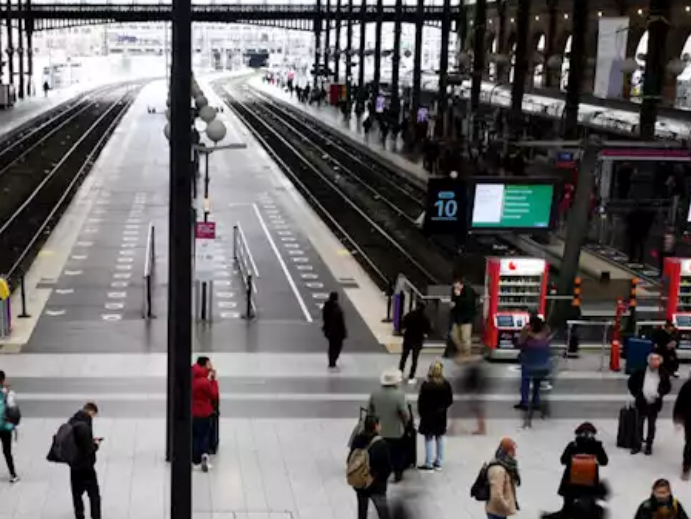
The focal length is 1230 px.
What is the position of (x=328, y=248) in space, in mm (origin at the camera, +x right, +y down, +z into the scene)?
(-476, -259, 31754)

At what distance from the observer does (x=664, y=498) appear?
9.97m

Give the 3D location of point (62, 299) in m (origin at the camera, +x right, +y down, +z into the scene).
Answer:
(-5.76, 0.79, 24.58)

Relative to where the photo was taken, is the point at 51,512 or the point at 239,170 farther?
the point at 239,170

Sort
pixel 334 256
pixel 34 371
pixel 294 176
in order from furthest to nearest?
1. pixel 294 176
2. pixel 334 256
3. pixel 34 371

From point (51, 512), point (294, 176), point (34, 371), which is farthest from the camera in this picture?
point (294, 176)

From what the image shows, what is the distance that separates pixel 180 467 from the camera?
581 centimetres

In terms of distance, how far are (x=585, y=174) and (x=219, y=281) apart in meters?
8.61

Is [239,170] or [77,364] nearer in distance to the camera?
[77,364]

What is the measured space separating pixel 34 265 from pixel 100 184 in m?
17.6

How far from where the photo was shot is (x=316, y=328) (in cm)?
2263

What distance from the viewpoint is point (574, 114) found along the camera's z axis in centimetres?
3786

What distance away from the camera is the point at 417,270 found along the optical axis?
30.3 meters

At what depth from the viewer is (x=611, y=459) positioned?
1533 cm

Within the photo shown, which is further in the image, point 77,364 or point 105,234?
point 105,234

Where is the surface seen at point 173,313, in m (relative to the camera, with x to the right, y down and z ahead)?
(-0.99, 0.31, 6.97)

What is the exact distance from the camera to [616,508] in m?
13.7

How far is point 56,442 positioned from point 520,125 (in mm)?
33308

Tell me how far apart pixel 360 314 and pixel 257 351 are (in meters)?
3.79

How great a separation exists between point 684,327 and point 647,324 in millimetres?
609

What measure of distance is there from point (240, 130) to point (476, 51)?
20267 millimetres

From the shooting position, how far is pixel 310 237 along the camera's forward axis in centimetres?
3374

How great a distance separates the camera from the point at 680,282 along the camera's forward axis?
2091cm
